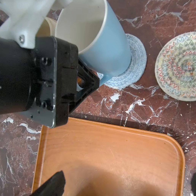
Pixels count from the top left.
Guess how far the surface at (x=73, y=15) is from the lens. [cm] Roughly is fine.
20 cm

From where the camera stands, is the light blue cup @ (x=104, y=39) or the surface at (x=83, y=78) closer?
The light blue cup @ (x=104, y=39)

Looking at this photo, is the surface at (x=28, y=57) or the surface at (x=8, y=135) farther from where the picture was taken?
The surface at (x=8, y=135)

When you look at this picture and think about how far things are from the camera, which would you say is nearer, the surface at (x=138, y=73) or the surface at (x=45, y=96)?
The surface at (x=45, y=96)

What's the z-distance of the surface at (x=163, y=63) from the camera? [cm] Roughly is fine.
21 cm

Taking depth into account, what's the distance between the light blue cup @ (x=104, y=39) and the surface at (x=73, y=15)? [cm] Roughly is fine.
8 cm

